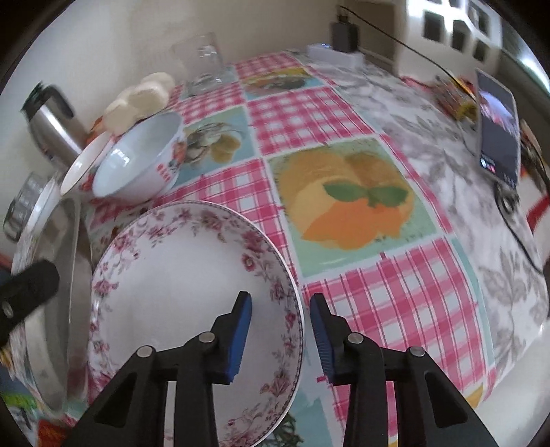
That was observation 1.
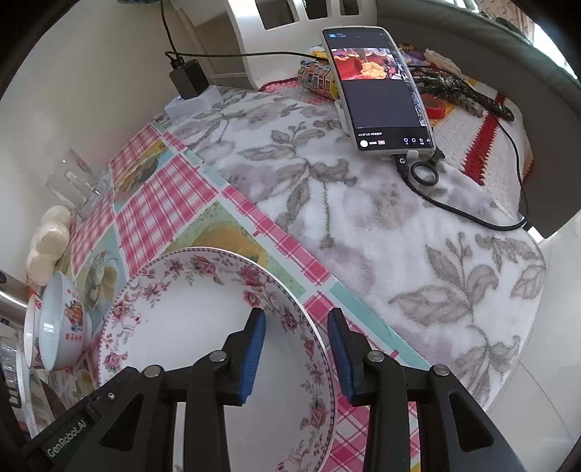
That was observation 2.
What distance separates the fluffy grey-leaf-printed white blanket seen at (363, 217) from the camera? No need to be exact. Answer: Approximately 150 mm
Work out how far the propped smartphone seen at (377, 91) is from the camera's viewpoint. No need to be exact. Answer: Approximately 145 mm
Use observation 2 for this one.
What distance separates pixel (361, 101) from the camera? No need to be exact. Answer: Approximately 150 mm
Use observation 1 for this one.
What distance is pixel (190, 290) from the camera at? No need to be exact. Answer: Approximately 137 mm
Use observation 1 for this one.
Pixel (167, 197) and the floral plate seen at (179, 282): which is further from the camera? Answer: Pixel (167, 197)
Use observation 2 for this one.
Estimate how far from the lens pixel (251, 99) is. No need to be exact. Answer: Approximately 272 mm
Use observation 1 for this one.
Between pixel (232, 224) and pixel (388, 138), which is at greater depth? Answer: Pixel (388, 138)
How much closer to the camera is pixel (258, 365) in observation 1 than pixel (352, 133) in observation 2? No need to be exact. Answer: 50 mm
